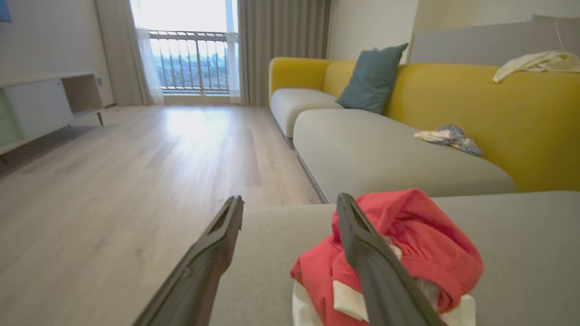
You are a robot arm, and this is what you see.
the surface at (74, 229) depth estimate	93 cm
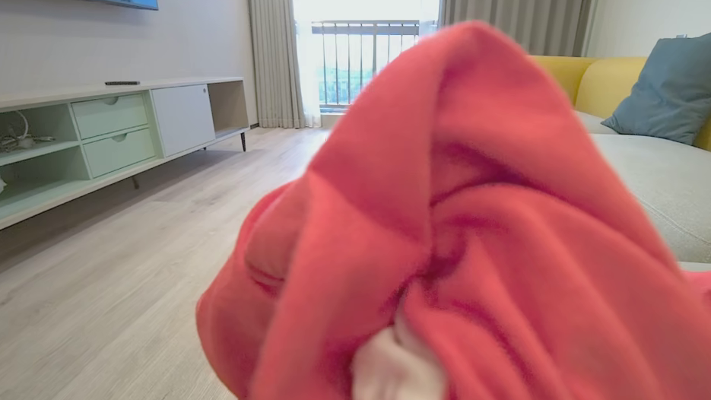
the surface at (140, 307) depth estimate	102 cm
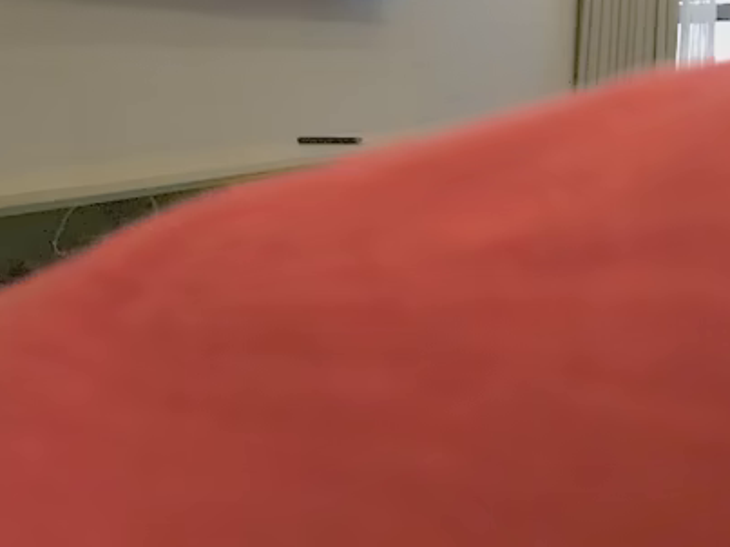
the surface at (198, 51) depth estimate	190 cm
